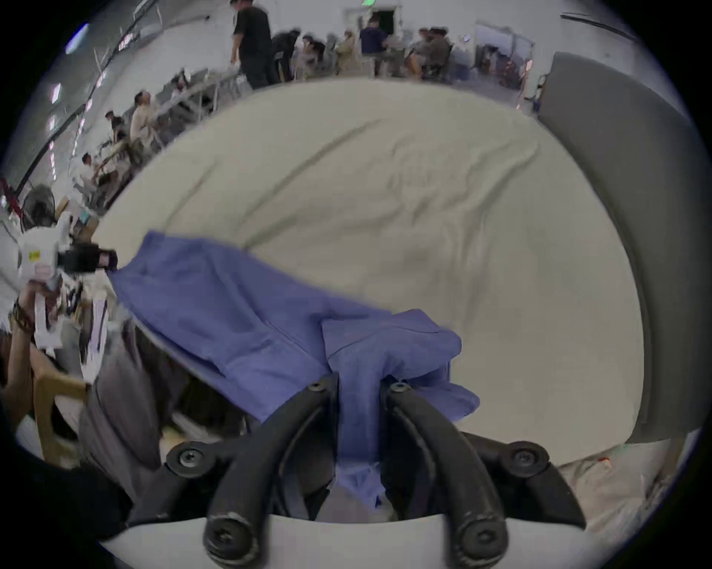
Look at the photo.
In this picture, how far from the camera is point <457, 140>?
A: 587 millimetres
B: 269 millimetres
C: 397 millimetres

C

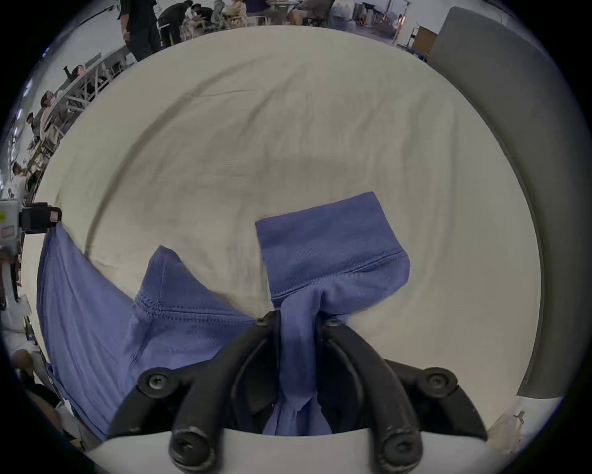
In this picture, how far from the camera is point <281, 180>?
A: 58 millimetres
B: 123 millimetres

B

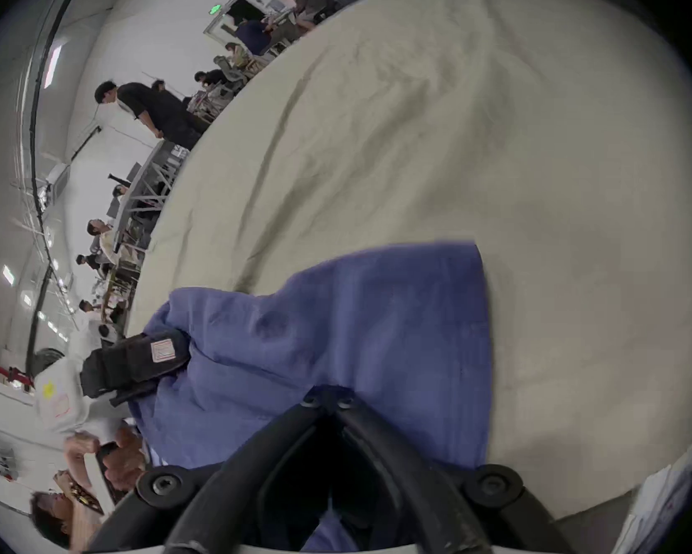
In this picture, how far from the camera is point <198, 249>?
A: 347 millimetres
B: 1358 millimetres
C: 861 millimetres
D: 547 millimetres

A

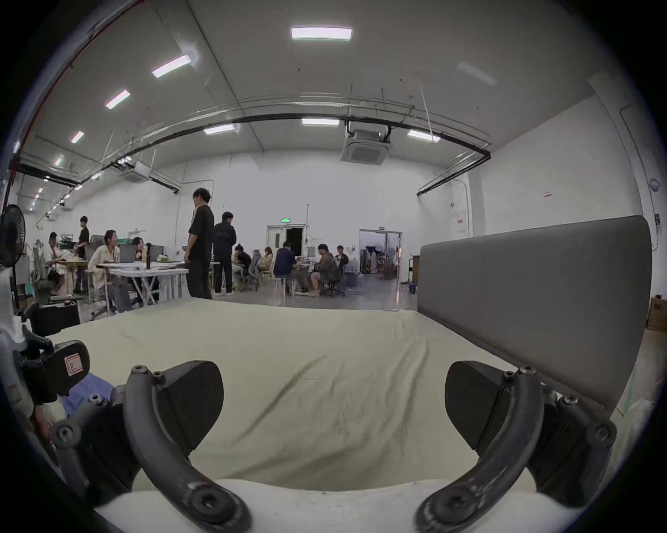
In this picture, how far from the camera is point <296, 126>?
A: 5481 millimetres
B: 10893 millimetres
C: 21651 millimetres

A

